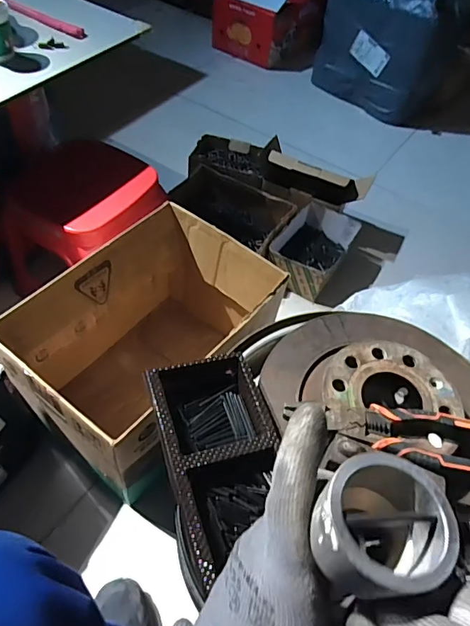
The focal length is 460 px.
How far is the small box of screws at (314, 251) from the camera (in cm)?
109.1
